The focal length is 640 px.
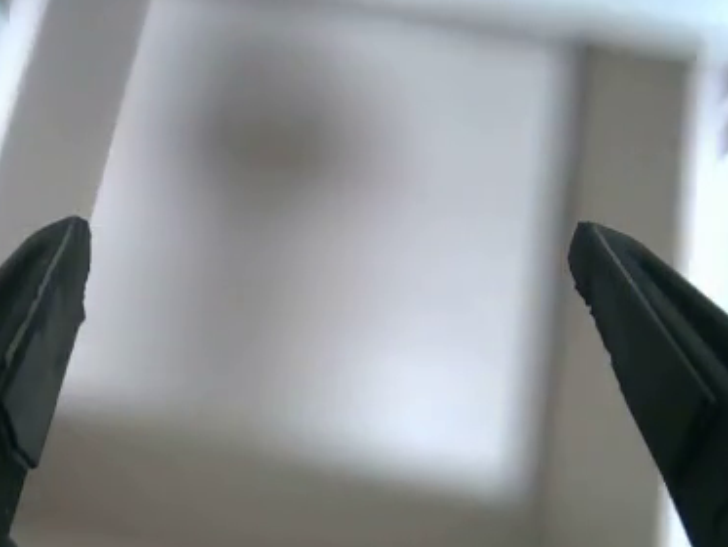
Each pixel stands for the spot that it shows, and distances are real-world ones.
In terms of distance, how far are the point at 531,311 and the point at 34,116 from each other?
1.080 feet

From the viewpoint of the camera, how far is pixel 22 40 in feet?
0.94

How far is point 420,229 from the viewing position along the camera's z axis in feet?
1.46

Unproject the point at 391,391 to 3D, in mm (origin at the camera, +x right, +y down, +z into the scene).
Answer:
(17, 78, 430)

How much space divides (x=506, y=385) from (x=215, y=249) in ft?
0.70

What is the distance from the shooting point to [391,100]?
1.488 feet

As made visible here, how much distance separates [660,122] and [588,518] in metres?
0.21

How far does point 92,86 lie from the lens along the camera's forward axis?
1.209 ft

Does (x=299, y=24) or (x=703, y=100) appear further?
(x=299, y=24)

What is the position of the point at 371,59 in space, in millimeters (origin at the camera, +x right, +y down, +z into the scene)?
(5, -154, 456)

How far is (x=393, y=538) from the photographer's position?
417 millimetres

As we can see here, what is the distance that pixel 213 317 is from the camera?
0.42 metres

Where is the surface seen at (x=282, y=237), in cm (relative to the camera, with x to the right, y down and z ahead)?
(-5.7, -2.5, 43.4)

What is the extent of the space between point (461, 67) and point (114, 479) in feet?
1.22

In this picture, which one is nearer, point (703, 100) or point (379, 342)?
point (703, 100)

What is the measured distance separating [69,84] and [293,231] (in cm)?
17.0

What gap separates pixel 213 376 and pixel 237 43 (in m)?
0.23

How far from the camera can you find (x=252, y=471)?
41.5 centimetres

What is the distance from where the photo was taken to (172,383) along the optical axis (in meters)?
0.42

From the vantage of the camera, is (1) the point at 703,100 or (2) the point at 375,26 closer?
(1) the point at 703,100

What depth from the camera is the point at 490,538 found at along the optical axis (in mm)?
423
